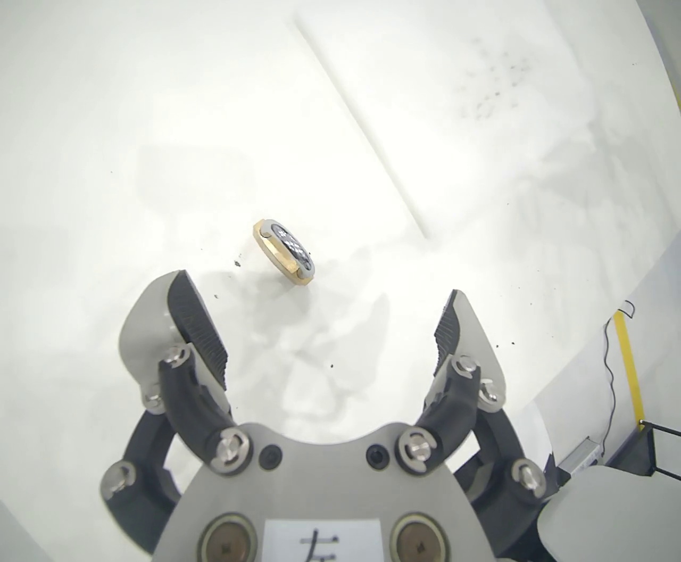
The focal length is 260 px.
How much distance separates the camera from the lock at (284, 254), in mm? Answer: Its depth is about 149 mm.
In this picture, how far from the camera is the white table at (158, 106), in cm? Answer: 15.4 cm, roughly.
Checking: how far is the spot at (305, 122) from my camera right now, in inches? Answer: Roughly 7.1 in.
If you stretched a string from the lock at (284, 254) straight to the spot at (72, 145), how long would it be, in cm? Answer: Roughly 14.6 cm.
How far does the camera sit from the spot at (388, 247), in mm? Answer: It's 200 mm away.
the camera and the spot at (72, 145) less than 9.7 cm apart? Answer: No.
